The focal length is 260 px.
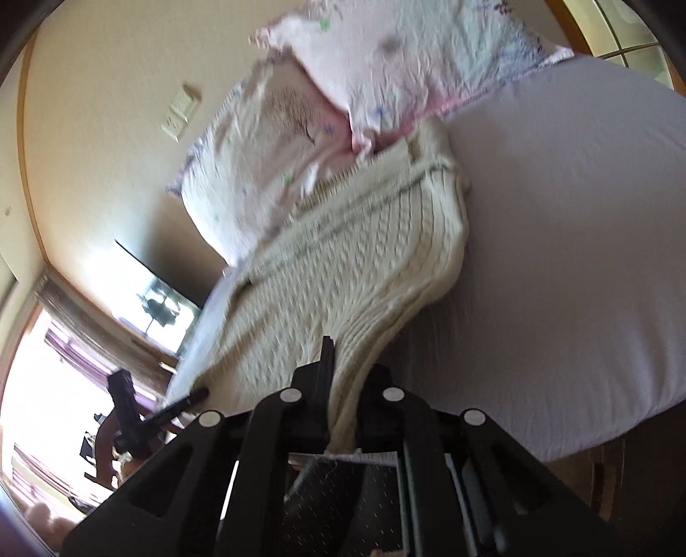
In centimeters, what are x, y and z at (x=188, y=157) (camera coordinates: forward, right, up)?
(56.9, -42.0, 34.6)

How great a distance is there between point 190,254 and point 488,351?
45.78 inches

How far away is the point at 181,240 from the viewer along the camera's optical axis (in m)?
0.95

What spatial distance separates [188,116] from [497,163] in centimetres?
78.4

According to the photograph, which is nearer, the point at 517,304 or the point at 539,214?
the point at 517,304

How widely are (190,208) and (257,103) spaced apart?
14.47 inches

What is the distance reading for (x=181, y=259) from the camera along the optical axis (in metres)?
1.04

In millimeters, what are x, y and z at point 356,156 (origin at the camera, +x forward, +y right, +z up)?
(476, 28, 253)

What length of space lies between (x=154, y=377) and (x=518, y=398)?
3629mm

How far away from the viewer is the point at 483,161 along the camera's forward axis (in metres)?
0.23

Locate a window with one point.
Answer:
(64, 386)

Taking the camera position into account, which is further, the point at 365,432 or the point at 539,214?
the point at 539,214

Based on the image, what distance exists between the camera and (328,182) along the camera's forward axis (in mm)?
492

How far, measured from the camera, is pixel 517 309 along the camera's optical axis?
0.407 ft

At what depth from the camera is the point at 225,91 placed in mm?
499

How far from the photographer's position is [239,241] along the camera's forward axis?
63.8 centimetres

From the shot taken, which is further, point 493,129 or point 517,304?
point 493,129

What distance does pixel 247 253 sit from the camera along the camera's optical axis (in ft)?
2.20
